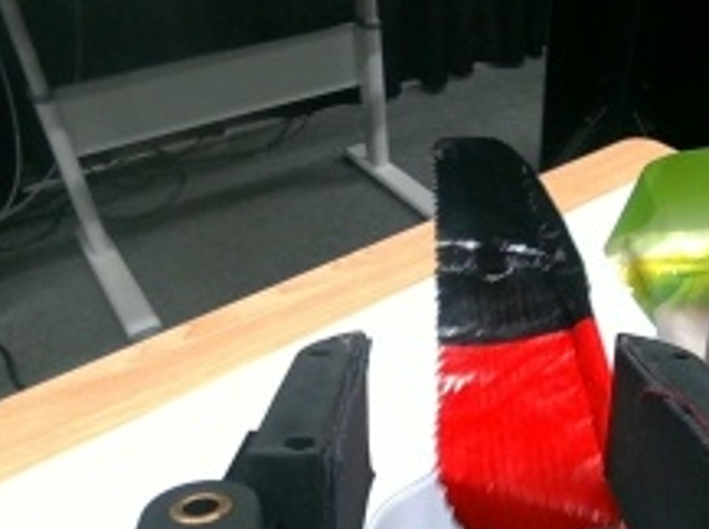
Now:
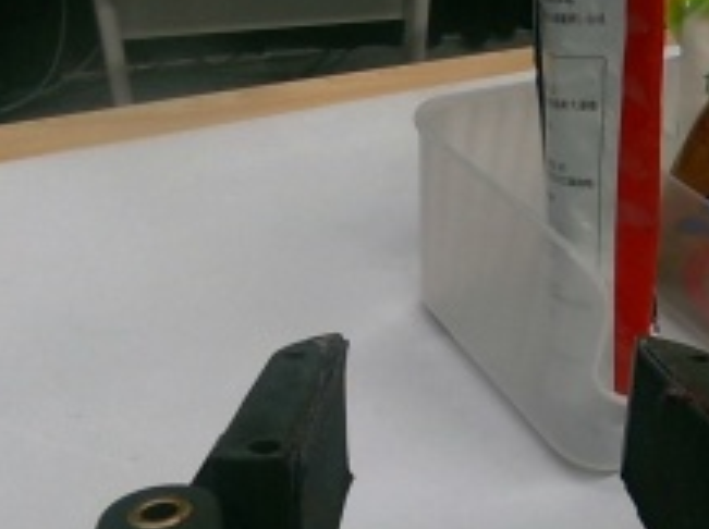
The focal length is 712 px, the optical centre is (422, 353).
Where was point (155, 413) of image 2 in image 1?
out of view
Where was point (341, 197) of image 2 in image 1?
hidden
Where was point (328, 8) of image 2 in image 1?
[281, 88]
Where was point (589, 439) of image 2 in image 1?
out of view
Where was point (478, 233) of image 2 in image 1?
out of view
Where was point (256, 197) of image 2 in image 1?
hidden
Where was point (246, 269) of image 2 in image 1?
out of view
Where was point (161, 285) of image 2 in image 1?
out of view
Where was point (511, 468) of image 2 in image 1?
out of view
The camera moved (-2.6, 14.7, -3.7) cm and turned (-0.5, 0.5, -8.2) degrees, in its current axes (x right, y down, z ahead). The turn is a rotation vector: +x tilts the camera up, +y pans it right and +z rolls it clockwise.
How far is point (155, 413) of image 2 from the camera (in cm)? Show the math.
Same point in image 1: out of view, so can't triangulate
Depth by eye ≈ 27.2 cm
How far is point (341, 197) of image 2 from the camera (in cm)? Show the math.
Same point in image 1: hidden, so can't triangulate
Depth by eye ≈ 39.2 cm
